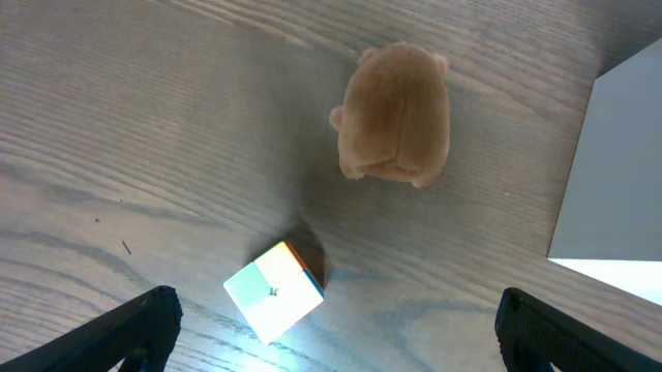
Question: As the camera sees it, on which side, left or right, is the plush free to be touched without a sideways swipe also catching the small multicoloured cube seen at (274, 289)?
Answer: right

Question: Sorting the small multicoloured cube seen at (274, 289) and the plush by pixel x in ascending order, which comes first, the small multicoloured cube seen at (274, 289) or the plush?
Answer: the small multicoloured cube

